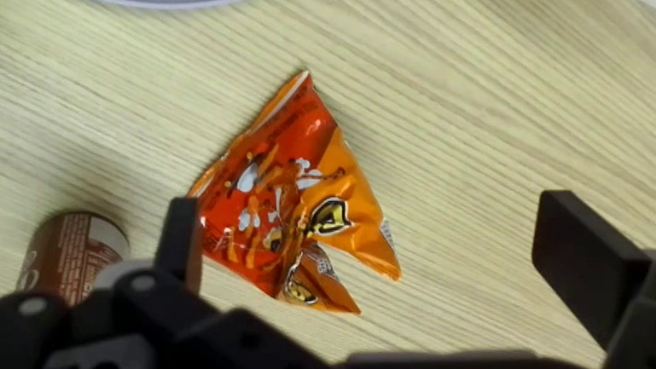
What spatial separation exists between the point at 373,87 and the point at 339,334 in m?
0.173

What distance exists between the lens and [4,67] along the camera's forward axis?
0.295m

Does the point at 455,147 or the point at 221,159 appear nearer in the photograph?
the point at 221,159

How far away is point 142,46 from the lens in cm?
31.0

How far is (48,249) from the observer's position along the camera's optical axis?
0.990 ft

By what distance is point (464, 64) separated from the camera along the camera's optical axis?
0.365 metres

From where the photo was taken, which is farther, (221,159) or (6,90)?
(221,159)

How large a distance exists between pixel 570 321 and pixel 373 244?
0.223 metres

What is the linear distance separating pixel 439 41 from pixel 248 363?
0.976 ft

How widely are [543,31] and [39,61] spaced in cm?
27.9

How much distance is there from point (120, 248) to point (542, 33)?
0.872ft

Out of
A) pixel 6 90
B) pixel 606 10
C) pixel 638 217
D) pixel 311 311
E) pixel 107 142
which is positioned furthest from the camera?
pixel 638 217

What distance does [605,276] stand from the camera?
13.8cm

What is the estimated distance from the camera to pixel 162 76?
31.9 centimetres

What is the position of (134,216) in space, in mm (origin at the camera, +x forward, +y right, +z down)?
(351, -112, 19)

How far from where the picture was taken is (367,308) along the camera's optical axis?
42.4cm

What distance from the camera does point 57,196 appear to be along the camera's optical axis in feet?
1.091

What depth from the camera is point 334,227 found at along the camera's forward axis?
1.041 ft

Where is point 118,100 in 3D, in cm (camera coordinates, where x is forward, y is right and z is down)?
(31.8, -11.1, -4.5)

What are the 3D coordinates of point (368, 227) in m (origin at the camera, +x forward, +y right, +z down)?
(0.325, 0.020, 0.022)

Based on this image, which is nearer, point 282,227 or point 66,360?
point 66,360

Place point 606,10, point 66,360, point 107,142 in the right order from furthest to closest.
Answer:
point 606,10 > point 107,142 > point 66,360

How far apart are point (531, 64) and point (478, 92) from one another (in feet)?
0.112
